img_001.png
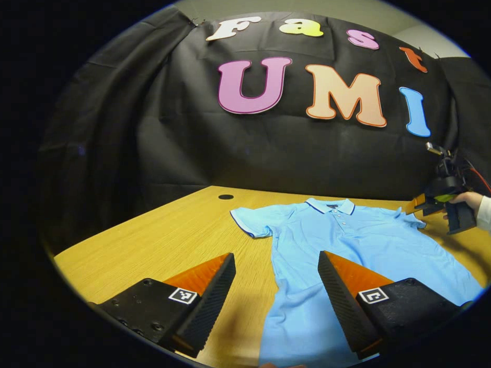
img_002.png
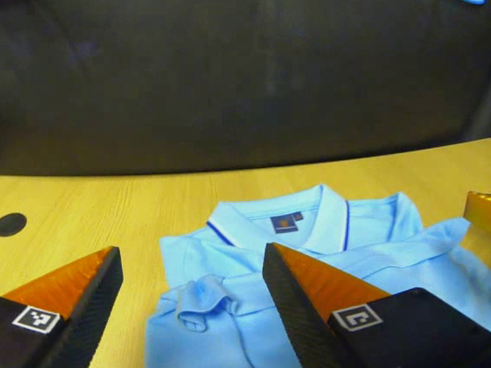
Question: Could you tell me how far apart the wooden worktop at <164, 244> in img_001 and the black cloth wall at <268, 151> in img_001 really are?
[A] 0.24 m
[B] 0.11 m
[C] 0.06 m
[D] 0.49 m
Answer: D

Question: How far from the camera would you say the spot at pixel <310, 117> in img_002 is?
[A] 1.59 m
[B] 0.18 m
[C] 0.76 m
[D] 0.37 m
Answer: D

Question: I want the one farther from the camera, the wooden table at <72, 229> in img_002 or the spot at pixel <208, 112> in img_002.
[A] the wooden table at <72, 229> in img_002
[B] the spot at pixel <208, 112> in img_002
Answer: B

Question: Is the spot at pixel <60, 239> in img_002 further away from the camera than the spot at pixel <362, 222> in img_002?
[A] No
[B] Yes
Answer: A

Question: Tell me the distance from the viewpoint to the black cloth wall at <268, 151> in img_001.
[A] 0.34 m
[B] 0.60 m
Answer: B

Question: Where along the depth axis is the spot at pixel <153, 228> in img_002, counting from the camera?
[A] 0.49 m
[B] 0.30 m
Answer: B

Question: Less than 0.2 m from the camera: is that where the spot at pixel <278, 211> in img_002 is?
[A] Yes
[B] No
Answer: B

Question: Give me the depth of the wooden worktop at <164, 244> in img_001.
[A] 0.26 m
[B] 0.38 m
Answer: A

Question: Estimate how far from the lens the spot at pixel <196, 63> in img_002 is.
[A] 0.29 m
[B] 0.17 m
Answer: A

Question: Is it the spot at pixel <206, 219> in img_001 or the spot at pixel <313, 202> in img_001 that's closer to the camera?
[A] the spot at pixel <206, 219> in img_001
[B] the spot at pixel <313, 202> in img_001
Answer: A

